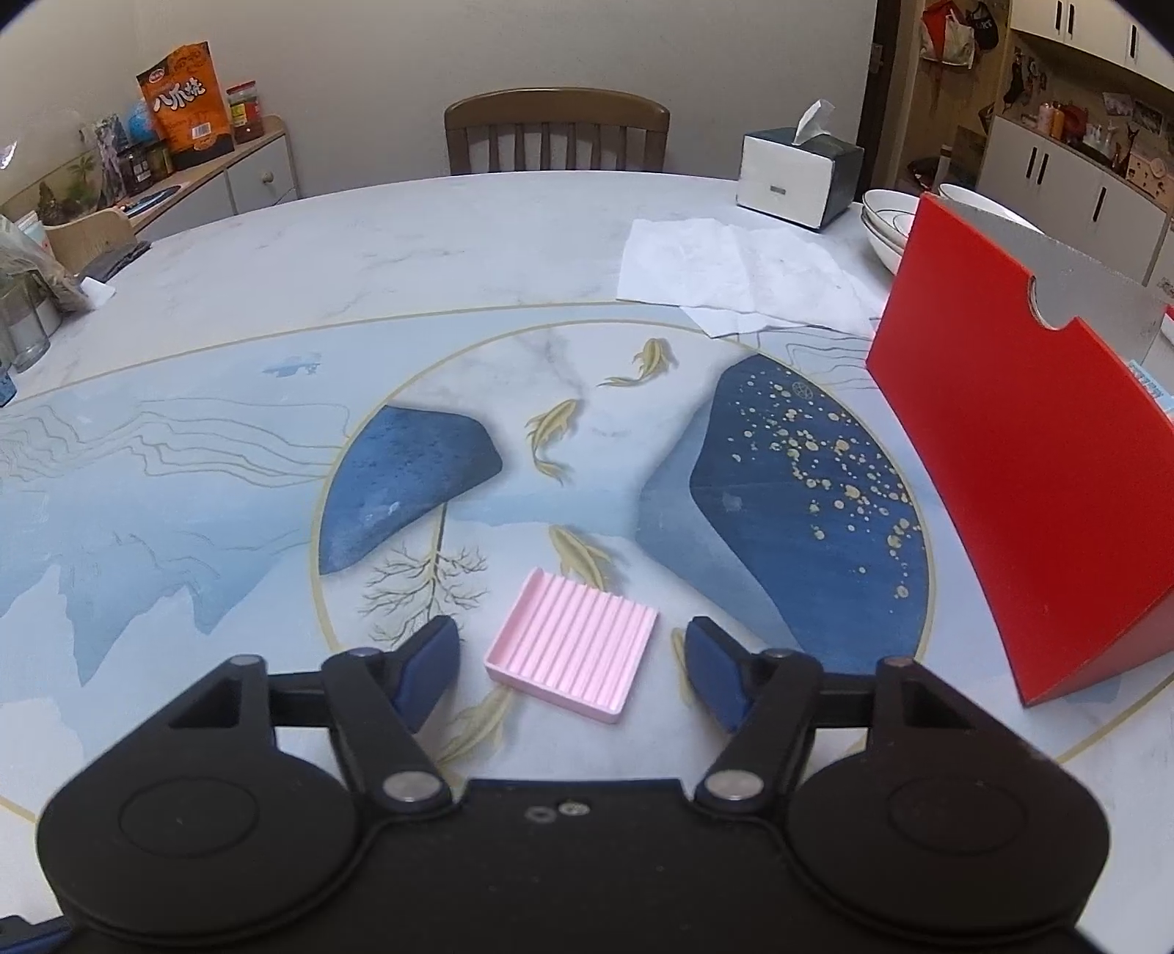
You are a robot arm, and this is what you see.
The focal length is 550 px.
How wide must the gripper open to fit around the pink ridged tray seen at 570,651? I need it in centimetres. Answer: 4.3 cm
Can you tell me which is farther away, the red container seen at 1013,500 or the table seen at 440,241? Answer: the table
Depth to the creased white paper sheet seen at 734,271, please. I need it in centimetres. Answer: 33.1 cm
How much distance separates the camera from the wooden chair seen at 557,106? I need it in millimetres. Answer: 884 mm
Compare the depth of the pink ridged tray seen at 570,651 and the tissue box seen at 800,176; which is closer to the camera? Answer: the pink ridged tray
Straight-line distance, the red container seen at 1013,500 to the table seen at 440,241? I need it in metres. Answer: 0.391 m
